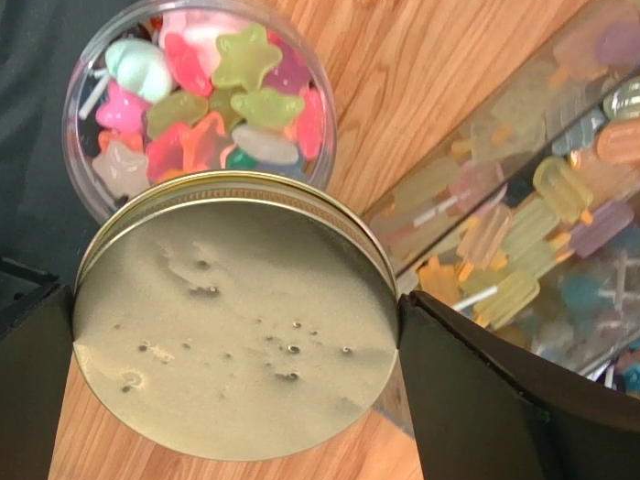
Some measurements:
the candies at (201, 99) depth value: 17.7 cm
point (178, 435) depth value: 15.3 cm
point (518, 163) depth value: 24.8 cm
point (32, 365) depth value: 11.0 cm
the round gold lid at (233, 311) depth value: 14.0 cm
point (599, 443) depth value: 6.9 cm
